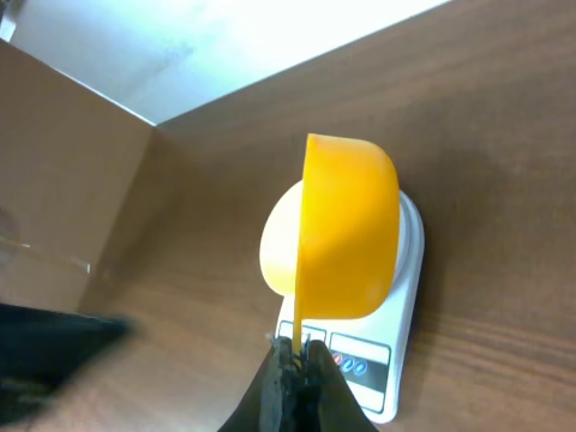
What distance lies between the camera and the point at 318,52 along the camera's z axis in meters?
0.63

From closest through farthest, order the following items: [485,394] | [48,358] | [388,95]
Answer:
1. [48,358]
2. [485,394]
3. [388,95]

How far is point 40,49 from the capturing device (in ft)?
2.95

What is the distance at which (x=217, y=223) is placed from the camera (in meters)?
0.65

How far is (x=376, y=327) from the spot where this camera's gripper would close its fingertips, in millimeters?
265

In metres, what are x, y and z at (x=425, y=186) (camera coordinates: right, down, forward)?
(0.141, -0.030, 0.391)

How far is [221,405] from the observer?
475mm

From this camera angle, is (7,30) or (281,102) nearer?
(281,102)

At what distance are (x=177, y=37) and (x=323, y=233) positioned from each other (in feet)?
2.38

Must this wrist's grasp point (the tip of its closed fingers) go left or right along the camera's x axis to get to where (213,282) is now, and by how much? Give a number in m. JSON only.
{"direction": "left", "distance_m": 0.117}

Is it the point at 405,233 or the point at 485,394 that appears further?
the point at 405,233

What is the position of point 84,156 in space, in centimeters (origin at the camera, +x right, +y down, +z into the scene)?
(-50.7, -14.9, 99.2)

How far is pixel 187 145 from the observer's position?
0.88 metres

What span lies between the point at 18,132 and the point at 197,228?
54.4 cm

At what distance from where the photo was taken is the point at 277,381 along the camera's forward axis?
7.0 centimetres

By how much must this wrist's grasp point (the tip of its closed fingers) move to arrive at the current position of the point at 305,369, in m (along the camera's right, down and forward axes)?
(0.000, -0.004, -0.016)

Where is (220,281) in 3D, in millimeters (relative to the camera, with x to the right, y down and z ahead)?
(-99, 97, 581)

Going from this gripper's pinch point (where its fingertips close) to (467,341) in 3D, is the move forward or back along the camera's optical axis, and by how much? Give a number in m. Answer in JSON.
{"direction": "forward", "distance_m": 0.209}

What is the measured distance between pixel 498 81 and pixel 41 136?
0.97 meters

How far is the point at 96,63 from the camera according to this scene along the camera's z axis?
873 mm

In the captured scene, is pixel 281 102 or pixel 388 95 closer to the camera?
pixel 388 95

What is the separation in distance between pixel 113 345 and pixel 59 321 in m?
0.03

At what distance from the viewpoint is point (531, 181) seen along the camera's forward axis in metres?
0.32

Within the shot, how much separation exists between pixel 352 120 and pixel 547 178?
0.26 m

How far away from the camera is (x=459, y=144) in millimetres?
383

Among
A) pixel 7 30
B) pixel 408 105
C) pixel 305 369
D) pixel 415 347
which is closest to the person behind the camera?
pixel 305 369

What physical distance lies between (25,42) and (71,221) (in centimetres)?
41.2
